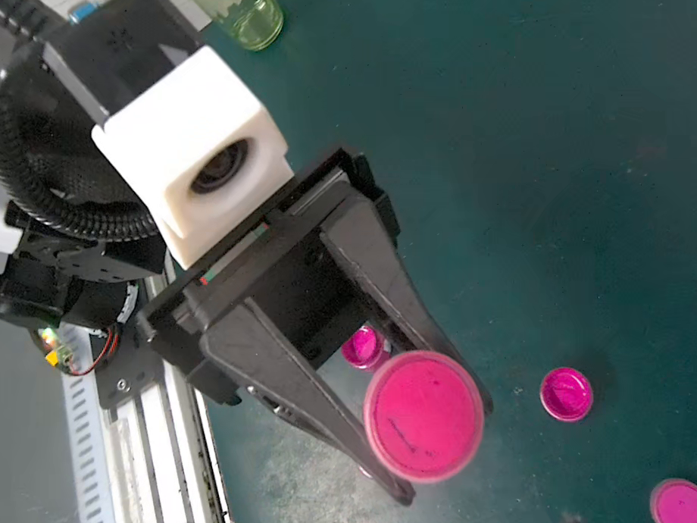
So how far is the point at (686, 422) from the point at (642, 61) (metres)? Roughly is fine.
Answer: Roughly 0.27 m.
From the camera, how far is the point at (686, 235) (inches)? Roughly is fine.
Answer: Roughly 14 in.
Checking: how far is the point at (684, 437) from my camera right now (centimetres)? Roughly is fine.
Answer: Roughly 33 cm.
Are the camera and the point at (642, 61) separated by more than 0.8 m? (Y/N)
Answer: N.
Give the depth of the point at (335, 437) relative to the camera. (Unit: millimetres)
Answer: Roughly 159 mm.
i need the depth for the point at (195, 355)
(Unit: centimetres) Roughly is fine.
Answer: Roughly 19 cm.
